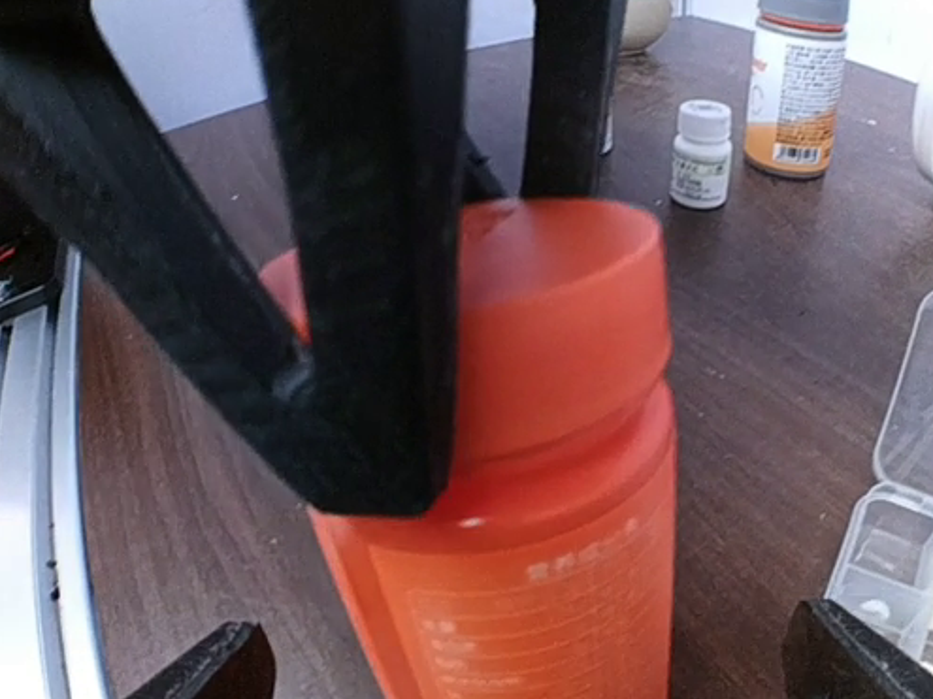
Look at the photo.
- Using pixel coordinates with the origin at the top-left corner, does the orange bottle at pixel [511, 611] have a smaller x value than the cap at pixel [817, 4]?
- yes
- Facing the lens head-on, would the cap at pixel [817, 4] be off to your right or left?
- left
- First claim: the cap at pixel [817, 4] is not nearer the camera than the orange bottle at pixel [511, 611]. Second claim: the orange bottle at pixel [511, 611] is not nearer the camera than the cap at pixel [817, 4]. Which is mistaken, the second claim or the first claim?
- the second claim
